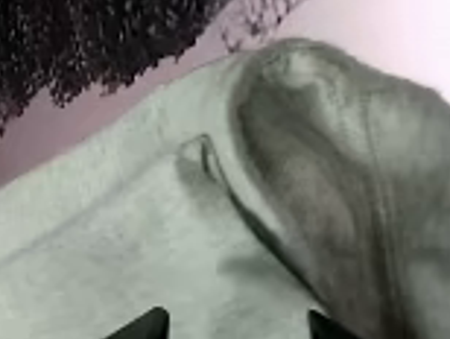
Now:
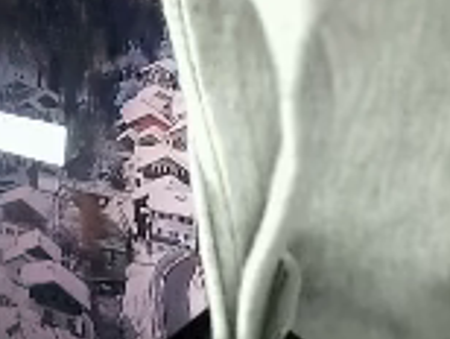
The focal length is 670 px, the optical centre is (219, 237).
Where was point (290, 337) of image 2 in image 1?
on the gripper
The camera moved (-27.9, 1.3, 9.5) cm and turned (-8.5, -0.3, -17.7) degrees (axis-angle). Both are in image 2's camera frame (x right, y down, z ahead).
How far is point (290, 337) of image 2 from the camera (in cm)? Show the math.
Match in image 1: it moves with the camera, so can't triangulate
Estimated depth ≈ 14.6 cm
